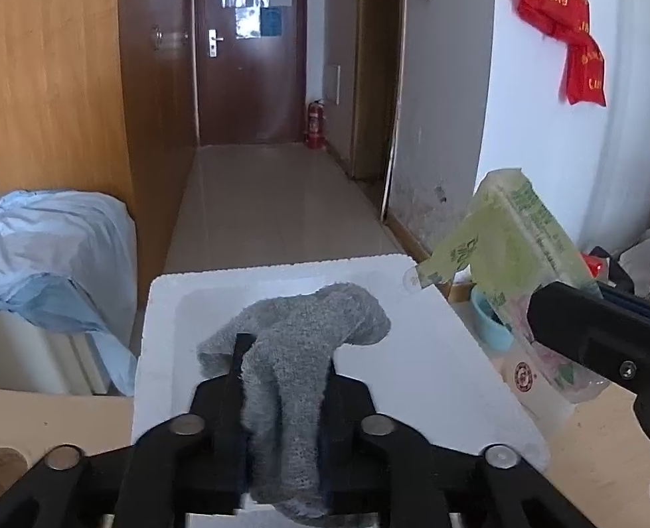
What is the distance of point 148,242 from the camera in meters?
1.546

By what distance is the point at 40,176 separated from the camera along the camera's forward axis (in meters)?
1.184

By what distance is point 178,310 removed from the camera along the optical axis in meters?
0.221

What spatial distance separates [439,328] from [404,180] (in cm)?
194.9

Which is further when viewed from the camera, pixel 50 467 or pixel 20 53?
pixel 20 53

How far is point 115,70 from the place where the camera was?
108.1 cm

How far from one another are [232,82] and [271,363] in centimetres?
374.0

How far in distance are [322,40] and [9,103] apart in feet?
9.656

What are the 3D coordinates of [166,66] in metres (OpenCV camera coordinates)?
(-0.827, -1.051, 1.870)

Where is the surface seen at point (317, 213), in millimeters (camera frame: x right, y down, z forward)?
(-47, -306, 2463)

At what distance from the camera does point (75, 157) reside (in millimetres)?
1188

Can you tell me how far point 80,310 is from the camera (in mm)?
958

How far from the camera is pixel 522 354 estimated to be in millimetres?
266

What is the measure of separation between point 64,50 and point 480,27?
1.446m

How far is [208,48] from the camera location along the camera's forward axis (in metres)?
3.140

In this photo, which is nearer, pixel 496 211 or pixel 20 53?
pixel 496 211

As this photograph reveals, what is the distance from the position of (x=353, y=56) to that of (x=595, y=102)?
5.881 ft

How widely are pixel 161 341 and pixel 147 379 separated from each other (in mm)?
27

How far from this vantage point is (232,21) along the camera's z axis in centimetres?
306.9

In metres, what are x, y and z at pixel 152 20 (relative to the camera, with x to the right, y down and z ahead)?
(-0.751, -1.094, 1.471)

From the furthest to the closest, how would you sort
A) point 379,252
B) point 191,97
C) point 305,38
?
point 305,38, point 191,97, point 379,252

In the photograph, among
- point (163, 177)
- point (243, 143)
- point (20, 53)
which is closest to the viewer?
point (20, 53)

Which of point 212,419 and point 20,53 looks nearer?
point 212,419
